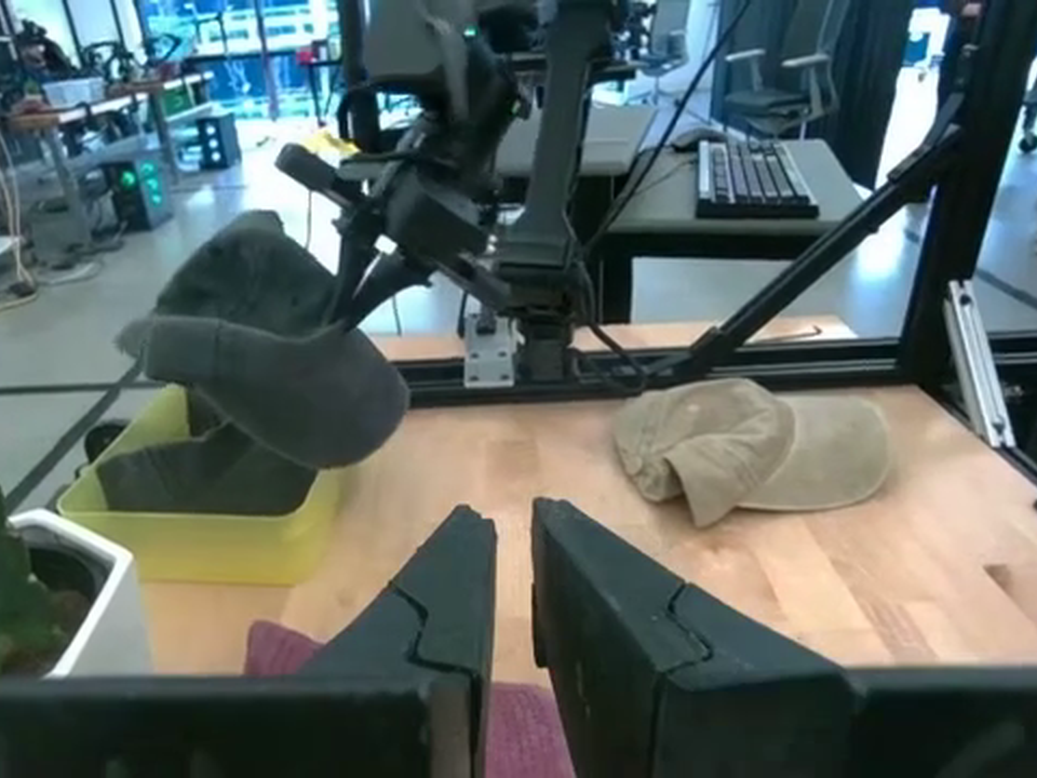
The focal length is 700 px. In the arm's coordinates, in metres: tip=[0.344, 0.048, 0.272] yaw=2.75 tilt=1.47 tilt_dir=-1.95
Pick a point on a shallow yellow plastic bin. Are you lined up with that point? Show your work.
Shallow yellow plastic bin: pixel (191, 547)
Spot straight below the gripper: below the picture
Offset right in the picture ≈ -0.206 m
Offset up in the picture ≈ 0.302 m
Picture right, in the arm's axes = (cos(yaw), sin(yaw)) = (cos(2.75), sin(2.75)) = (-0.924, 0.382)
Picture up, in the arm's axes = (-sin(yaw), cos(yaw)) = (-0.382, -0.924)
Move = offset right · picture right + offset up · picture up = -0.206 · (-0.924, 0.382) + 0.302 · (-0.382, -0.924) = (0.075, -0.358) m
Goal = tip + move = (0.344, 0.048) + (0.075, -0.358) = (0.419, -0.310) m
Distance to move = √(0.075² + (-0.358)²) = 0.366 m
Lined up (within 0.02 m)? 0.366 ≥ 0.02, so no
